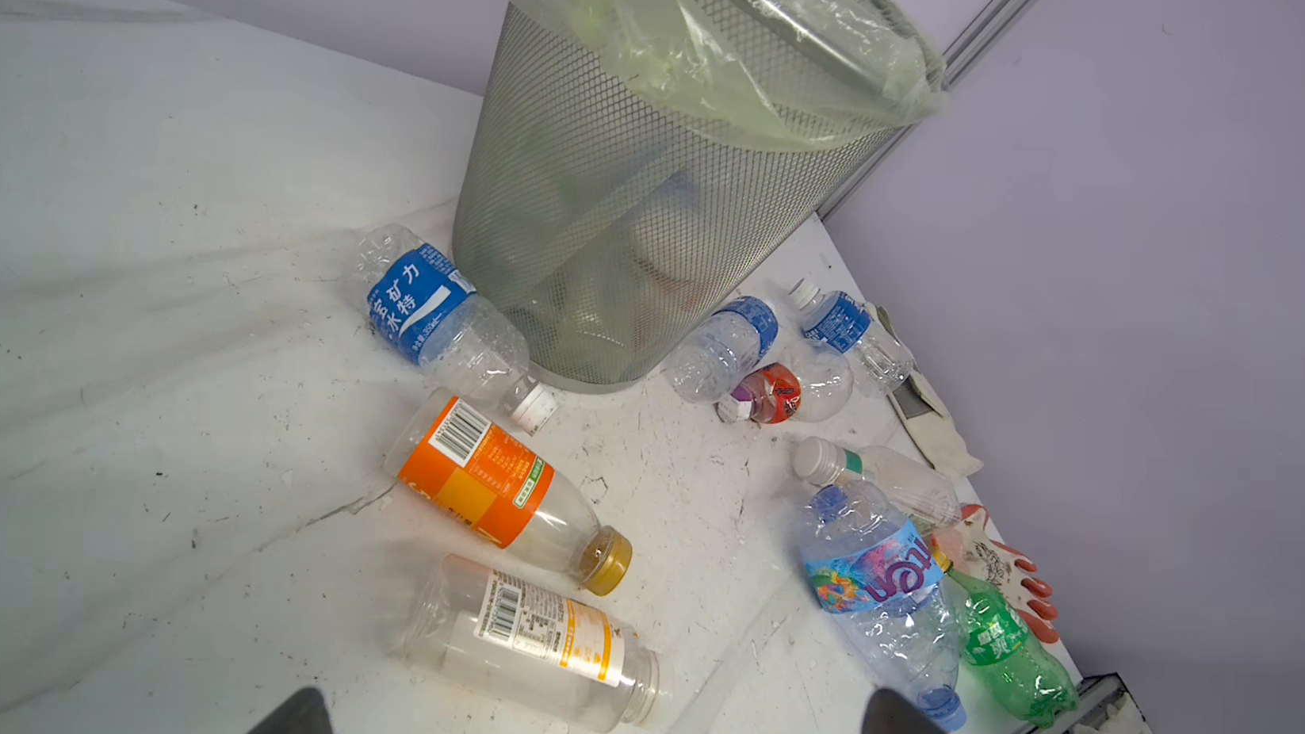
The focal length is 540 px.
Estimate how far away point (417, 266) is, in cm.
35.0
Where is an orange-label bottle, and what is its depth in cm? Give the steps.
Pixel: (470, 468)
Endpoints: (427, 437), (533, 513)
Size in the image = √((533 − 427)² + (513 − 437)²) = 130 px
Real size ≈ 7.3 cm
Distance = focal length × real size ÷ size in the image = 540 × 7.3 ÷ 130 = 30.3 cm
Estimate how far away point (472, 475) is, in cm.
30.5
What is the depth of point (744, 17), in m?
0.21
